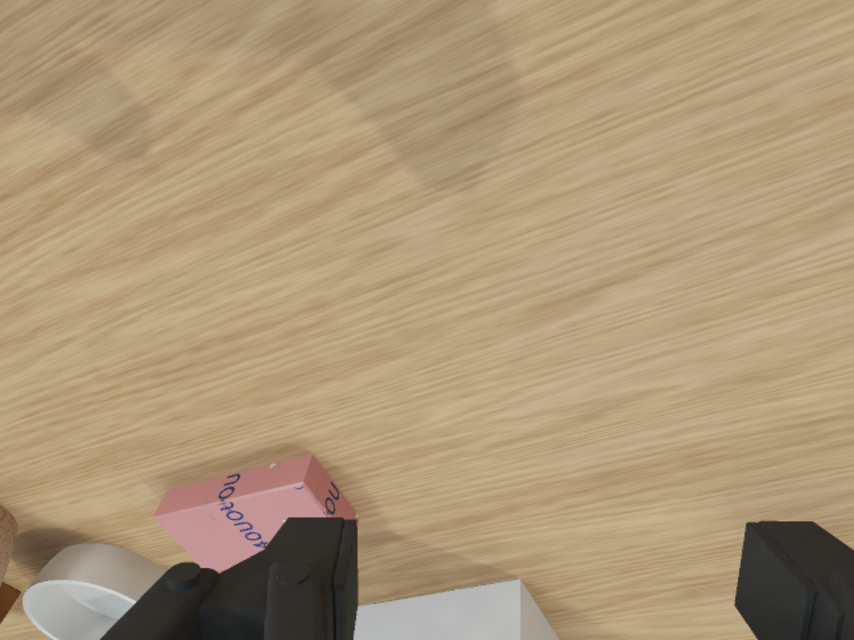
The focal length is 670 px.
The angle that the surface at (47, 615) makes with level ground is 87°.
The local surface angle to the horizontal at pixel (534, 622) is 90°.
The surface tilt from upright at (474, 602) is 0°.
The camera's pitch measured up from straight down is 36°.
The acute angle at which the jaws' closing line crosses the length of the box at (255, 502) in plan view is 25°.
